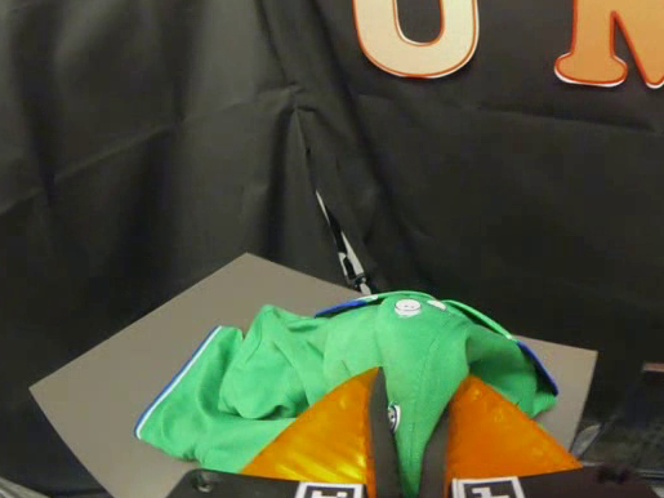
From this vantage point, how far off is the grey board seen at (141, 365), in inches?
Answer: 15.5 in
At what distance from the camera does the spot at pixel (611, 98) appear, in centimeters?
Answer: 52.2 cm
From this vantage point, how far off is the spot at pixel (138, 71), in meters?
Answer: 0.677 m
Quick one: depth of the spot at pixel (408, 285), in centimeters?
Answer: 115.6 cm
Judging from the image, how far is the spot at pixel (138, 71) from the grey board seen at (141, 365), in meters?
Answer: 0.620 m
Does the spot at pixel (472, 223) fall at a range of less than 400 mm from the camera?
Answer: no
